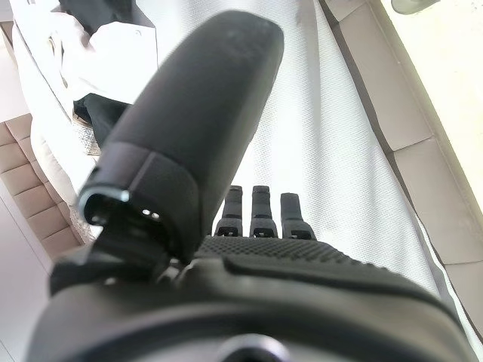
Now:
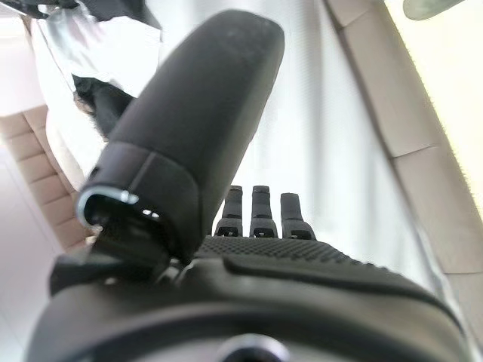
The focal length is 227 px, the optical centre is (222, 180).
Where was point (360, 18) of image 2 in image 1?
[353, 15]
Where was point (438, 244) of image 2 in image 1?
[439, 237]
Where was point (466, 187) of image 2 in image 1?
[463, 179]
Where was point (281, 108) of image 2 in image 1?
[279, 107]
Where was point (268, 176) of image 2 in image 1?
[268, 176]
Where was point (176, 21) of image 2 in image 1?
[167, 21]
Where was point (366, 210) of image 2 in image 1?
[367, 207]
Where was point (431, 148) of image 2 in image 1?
[427, 139]
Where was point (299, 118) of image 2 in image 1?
[297, 116]
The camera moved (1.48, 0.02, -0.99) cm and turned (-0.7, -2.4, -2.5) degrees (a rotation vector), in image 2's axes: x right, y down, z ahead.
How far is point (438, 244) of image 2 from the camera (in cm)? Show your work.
Match in image 1: (439, 237)
Lens distortion: small
With the camera's turn undone = (439, 237) rotated by (0.7, 2.4, 2.5) degrees = (454, 246)
Shift in x = 454 - 438 = 16 px
Pixels from centre = 454 - 222 = 232 px
Depth = (focal length · move right - pixels from centre · move ahead) / shift = (227 · 1.48 - 232 · (-0.99)) / 16 = (335.96 - (-229.68)) / 16 = 565.64 / 16 = 35.4 cm
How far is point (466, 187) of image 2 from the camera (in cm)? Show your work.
Match in image 1: (463, 179)
Lens distortion: small
With the camera's turn undone = (463, 179) rotated by (0.7, 2.4, 2.5) degrees = (484, 187)
Shift in x = 484 - 466 = 18 px
Pixels from centre = 484 - 222 = 262 px
Depth = (focal length · move right - pixels from centre · move ahead) / shift = (227 · 1.48 - 262 · (-0.99)) / 18 = (335.96 - (-259.38)) / 18 = 595.34 / 18 = 33.1 cm
